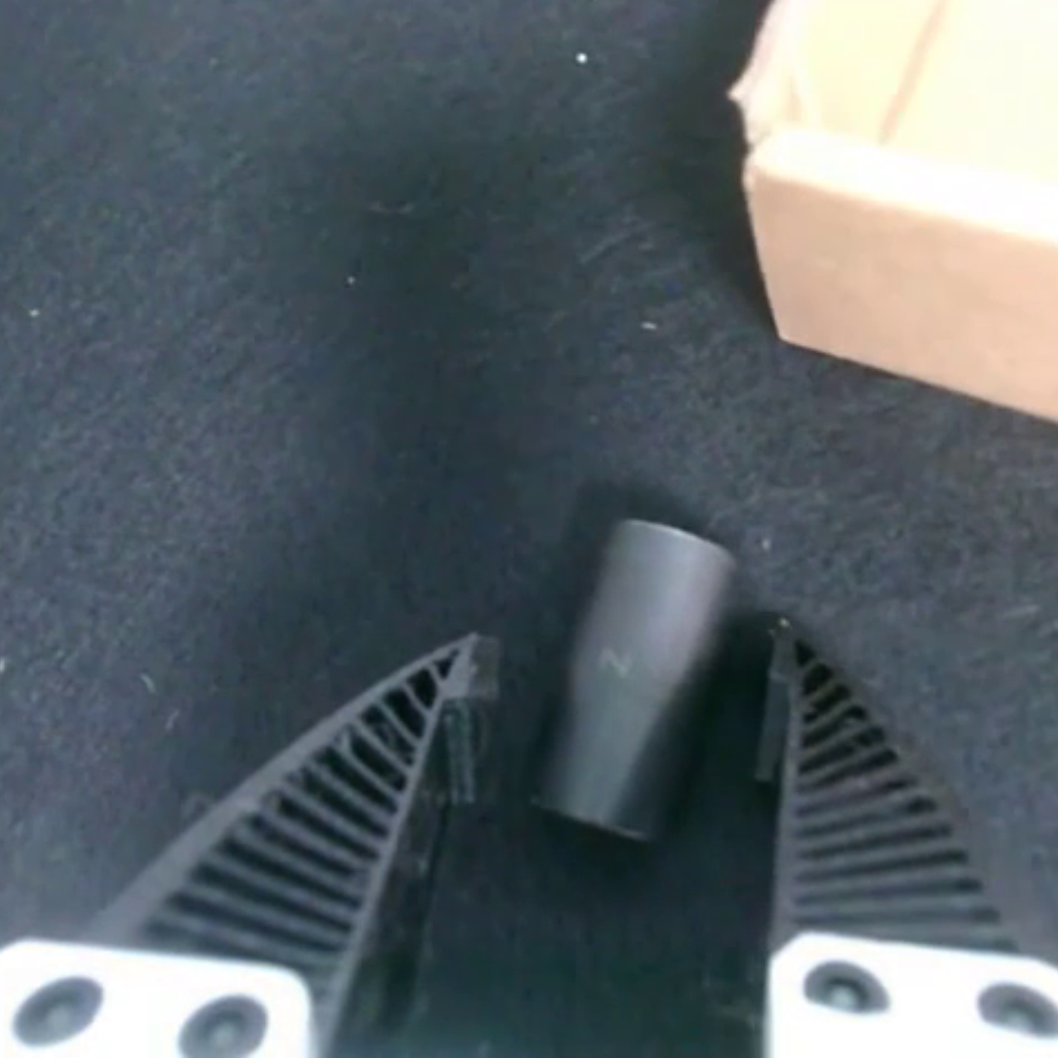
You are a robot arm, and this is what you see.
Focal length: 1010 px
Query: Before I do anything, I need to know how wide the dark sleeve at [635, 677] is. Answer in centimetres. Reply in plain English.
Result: For the dark sleeve at [635, 677], the width is 1.7 centimetres.
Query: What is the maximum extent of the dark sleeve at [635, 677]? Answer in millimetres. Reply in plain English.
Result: The overall length of the dark sleeve at [635, 677] works out to 42 millimetres.
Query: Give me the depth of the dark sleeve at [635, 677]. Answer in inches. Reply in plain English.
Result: The dark sleeve at [635, 677] sits 5.5 inches from the camera.
